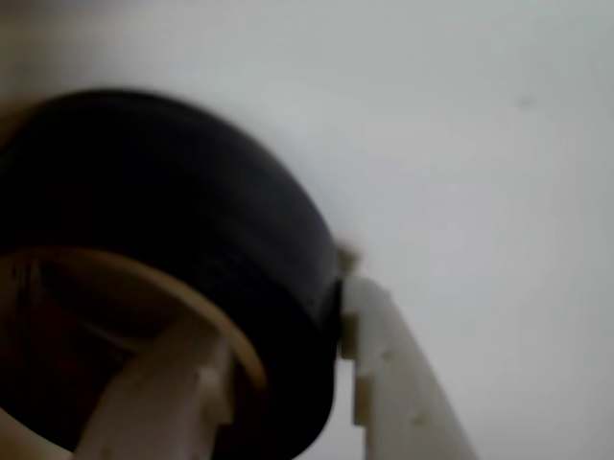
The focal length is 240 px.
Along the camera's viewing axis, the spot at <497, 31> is 7.4 cm out.
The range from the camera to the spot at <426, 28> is 7.6 cm.
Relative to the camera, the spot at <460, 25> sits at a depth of 7.5 cm.
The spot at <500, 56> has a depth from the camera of 7.7 cm.
